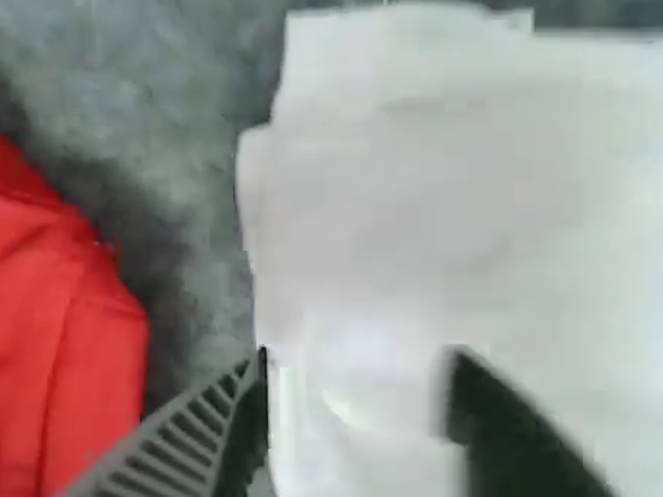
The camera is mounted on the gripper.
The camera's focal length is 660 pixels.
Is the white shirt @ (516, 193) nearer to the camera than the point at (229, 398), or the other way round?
The point at (229, 398)
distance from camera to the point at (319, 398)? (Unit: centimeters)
16.2 cm
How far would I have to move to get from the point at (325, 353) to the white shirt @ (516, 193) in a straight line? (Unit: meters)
0.058 m
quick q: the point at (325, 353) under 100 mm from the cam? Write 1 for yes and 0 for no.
0
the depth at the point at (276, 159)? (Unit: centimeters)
15.2 cm
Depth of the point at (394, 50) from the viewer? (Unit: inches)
5.7 in
